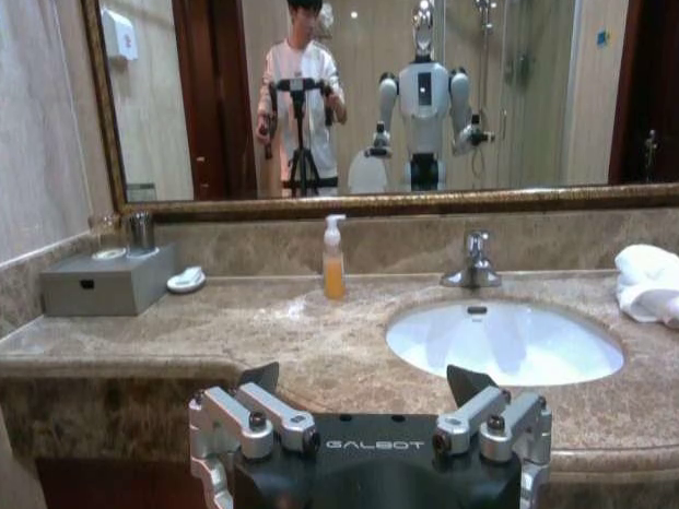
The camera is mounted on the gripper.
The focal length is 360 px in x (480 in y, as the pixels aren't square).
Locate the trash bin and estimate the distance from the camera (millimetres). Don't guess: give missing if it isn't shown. missing
From where the camera is, is the spot at pixel (148, 146) the more distant one compared to the basin at (505, 341)? (Y/N)
Don't guess: give missing if it isn't shown. Y
I'd like to know the distance between the spot at pixel (330, 401) and the spot at pixel (234, 238). Report lengths in millimetres. Leave out the unit. 571
Give the pixel coordinates of the counter. Don't guess: give missing if it isn't shown. (266, 341)
The spot at pixel (454, 461) is how far from the spot at pixel (192, 255) (millimetres)? Leave out the unit. 1039
